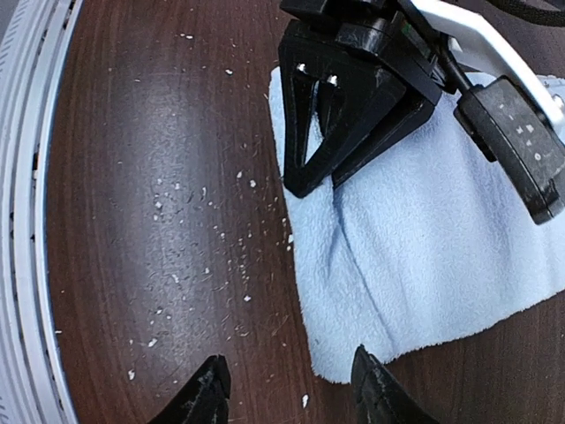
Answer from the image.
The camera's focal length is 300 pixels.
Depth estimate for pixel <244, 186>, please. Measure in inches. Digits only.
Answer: 7.1
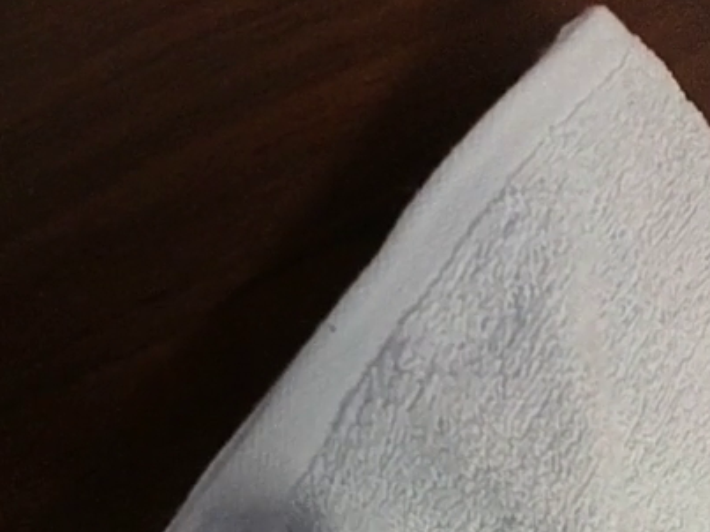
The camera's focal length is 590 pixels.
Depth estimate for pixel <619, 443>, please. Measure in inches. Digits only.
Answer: 5.0
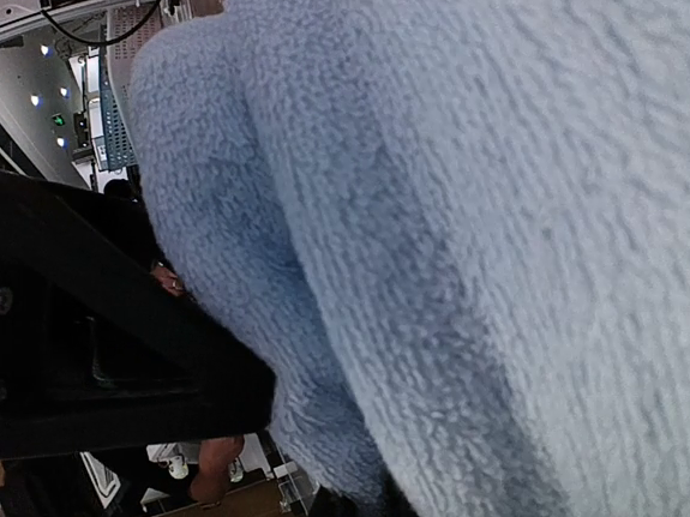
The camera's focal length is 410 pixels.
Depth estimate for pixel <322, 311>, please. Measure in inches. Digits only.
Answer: 2.8
